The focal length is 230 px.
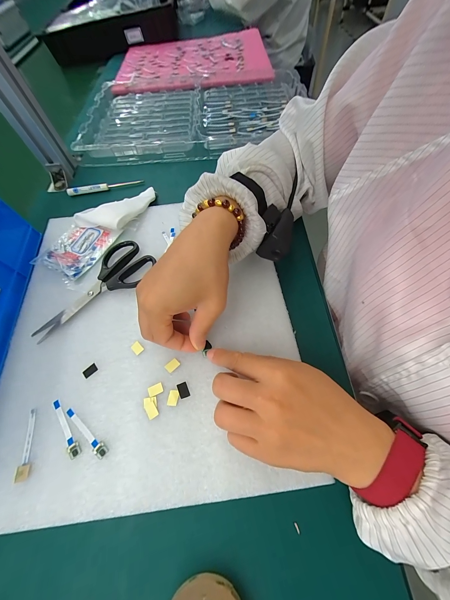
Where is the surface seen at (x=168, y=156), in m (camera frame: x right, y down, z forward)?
(-0.108, -0.274, 0.438)

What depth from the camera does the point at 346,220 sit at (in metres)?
0.237

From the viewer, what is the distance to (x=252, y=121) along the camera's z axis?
47.7 cm

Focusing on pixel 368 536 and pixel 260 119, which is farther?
pixel 260 119

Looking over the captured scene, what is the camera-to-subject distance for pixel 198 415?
8.87 inches

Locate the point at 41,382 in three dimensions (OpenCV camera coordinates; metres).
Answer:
(-0.196, 0.088, 0.245)

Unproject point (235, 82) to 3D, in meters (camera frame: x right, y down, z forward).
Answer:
(0.025, -0.521, 0.548)

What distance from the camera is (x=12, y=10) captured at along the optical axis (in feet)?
3.040

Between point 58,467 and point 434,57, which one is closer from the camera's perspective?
point 434,57

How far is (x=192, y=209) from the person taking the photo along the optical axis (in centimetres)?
25.6

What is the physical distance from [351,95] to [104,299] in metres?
0.335

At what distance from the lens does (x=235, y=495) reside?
0.632ft

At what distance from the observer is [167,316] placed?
200mm

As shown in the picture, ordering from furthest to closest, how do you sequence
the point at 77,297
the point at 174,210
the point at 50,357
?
1. the point at 174,210
2. the point at 77,297
3. the point at 50,357

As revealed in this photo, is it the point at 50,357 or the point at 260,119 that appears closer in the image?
the point at 50,357

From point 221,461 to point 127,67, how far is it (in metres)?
0.906

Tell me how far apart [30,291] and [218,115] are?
492 mm

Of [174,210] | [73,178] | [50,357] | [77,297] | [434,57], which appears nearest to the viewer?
[434,57]

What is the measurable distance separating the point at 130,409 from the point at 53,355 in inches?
4.49

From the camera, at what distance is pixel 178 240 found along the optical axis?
21.4 cm

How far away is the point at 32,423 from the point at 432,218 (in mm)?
402

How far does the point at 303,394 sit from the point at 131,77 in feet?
2.646

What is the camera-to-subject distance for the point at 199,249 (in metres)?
0.197
